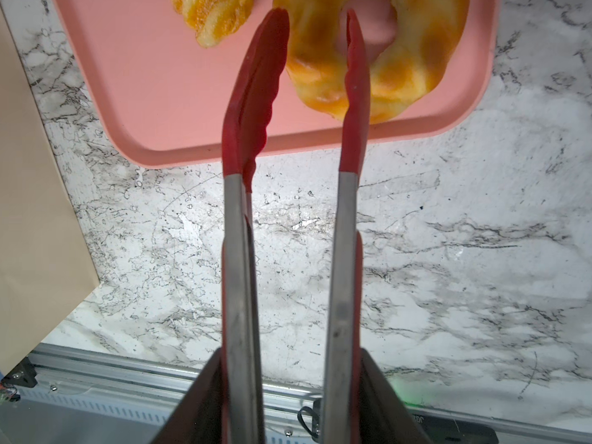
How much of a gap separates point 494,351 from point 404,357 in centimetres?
8.0

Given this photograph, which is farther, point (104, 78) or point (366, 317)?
point (366, 317)

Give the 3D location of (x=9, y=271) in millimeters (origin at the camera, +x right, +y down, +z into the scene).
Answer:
(-226, 36, 221)

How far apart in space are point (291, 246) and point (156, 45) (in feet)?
0.581

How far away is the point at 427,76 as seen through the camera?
0.154m

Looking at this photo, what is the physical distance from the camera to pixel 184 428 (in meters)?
0.065

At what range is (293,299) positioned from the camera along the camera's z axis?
28.2cm

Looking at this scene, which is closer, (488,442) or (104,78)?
(104,78)

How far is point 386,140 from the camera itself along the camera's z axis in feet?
0.608

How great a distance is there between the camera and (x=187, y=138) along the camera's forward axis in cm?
21.7

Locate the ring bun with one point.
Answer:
(376, 41)

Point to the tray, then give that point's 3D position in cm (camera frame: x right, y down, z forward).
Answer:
(162, 92), at (-9.9, -9.1, 20.3)

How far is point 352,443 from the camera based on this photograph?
7.7 centimetres

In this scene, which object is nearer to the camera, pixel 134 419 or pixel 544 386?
pixel 544 386

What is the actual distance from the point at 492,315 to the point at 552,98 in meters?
0.171

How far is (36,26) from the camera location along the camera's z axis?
0.650ft

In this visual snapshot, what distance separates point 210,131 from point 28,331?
0.739 ft

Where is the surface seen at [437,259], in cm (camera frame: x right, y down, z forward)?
(11.8, 2.9, 23.8)

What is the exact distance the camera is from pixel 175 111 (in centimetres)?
20.8
